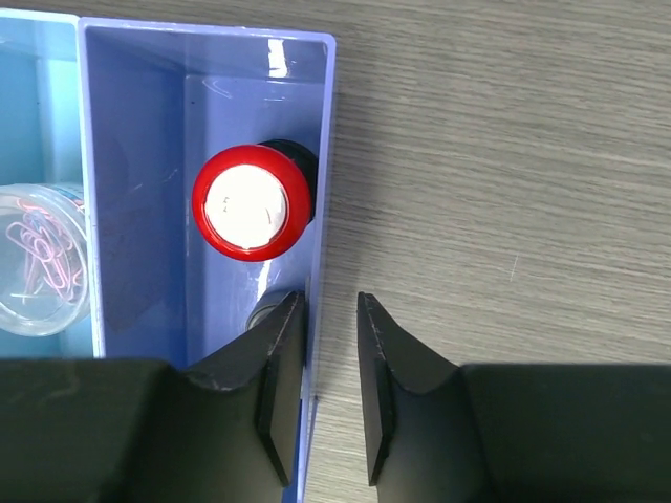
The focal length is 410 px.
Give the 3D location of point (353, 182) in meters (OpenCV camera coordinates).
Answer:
(0.008, -0.032, 0.192)

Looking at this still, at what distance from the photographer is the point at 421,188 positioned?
189mm

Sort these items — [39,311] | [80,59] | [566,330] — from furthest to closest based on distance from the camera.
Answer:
[566,330] > [39,311] > [80,59]

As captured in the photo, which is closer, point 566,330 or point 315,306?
point 315,306

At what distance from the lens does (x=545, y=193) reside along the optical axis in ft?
0.606

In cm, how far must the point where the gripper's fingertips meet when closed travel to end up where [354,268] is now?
5.4

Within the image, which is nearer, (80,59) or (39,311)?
(80,59)

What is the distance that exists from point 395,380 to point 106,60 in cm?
13.2

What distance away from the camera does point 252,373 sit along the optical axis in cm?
7.3

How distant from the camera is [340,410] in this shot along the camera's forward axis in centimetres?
22.1

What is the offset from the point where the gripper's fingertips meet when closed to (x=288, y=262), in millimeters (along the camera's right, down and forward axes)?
(-21, -12, 52)

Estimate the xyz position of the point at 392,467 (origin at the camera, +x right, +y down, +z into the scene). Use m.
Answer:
(0.009, 0.034, 0.063)

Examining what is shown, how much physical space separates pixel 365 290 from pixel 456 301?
0.045 m

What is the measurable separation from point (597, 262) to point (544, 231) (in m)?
0.029

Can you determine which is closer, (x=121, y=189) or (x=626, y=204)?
(x=121, y=189)

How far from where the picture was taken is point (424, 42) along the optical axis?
17.5 cm

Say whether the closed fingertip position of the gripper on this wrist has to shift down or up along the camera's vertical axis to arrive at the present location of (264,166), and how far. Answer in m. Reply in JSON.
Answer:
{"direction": "up", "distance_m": 0.042}

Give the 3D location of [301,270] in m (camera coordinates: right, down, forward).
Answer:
(-0.017, 0.010, 0.201)

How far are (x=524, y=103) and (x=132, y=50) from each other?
0.156 m

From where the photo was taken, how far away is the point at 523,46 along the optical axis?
171mm

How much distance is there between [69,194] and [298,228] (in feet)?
0.331

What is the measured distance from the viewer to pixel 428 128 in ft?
0.600

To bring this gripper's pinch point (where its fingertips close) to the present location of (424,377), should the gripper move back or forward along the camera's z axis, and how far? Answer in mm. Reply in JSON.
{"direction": "back", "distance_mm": 76}

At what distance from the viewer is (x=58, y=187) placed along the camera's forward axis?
0.536ft

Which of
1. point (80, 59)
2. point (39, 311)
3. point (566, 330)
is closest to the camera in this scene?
point (80, 59)

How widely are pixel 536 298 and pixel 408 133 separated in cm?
10.0

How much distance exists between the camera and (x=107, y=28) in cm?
12.0
